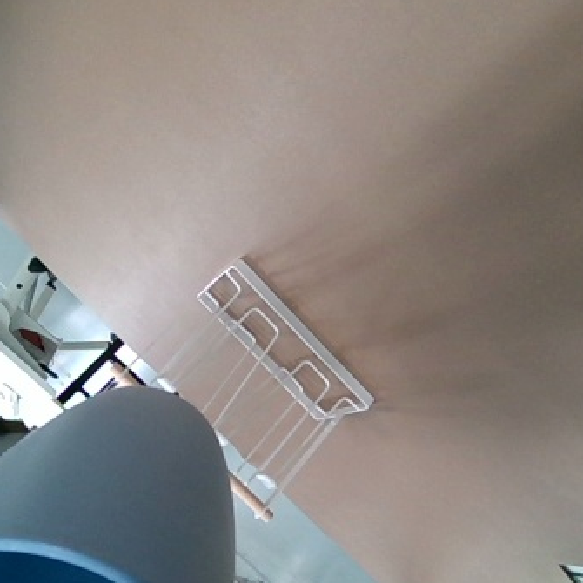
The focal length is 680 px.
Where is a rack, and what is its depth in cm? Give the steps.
Pixel: (279, 383)
Opposite edges: (206, 325), (319, 446)
Size in pixels = √((319 - 206)² + (446 - 325)²) = 166 px
Physical size ≈ 23.1 cm
Depth = focal length × physical size / size in pixels = 680 × 23.1 / 166 = 94.6 cm
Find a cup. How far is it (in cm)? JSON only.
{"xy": [61, 556], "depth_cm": 11.7}
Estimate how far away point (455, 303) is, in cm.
56.8
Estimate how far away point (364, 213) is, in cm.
55.8
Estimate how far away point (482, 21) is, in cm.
37.5
